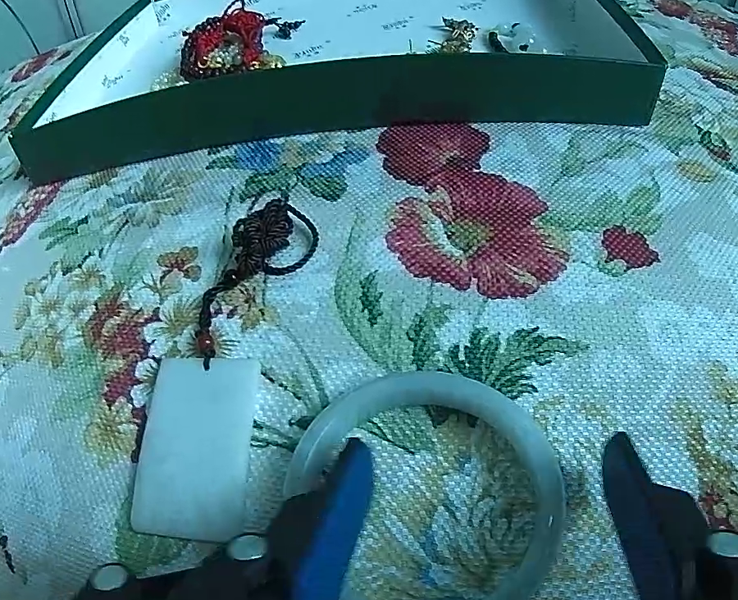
Taking depth into account, the white pendant located at (197, 447) and the green tray located at (336, 103) are one hundred fifty millimetres apart.
Seen from the camera, pixel (273, 107) lies at a depth of two hundred ten millimetres.
Relative to the camera, the white pendant located at (197, 447) sits at a depth of one hundred thirty-four millimetres.
The vector from pixel (130, 71) to pixel (263, 275) has a length of two hundred forty-nine millimetres.
Pixel (138, 62) lies at a distance from pixel (718, 272) of about three hundred eighty-four millimetres.
From where the picture was taken, the green tray located at (336, 103) is about two hundred nine millimetres away.
Comparing pixel (130, 71) with pixel (731, 513), the object at greater depth is pixel (130, 71).
Out of pixel (263, 275) and pixel (684, 56), closest to the camera is pixel (263, 275).
